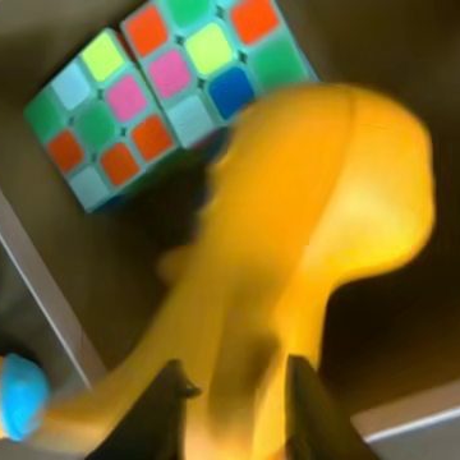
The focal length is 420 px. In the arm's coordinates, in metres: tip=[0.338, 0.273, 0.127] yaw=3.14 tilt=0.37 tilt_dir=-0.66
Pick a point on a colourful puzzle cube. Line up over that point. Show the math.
Colourful puzzle cube: pixel (170, 88)
Where the gripper would land: (299, 244)
Error right in the image ≈ -0.046 m
Error up in the image ≈ 0.074 m
Image right, in the arm's axes = (cos(yaw), sin(yaw)) = (cos(3.14), sin(3.14)) = (-1.000, 0.002)
Image up, in the arm's axes = (-sin(yaw), cos(yaw)) = (-0.002, -1.000)
Move = error right × image right + error up × image up = -0.046 × (-1.000, 0.002) + 0.074 × (-0.002, -1.000) = (0.046, -0.074) m
Target = tip + move = (0.338, 0.273) + (0.046, -0.074) = (0.384, 0.199) m
Distance to move = √(0.046² + (-0.074)²) = 0.087 m
Lined up to begin with (within 0.02 m)? 0.087 ≥ 0.02, so no
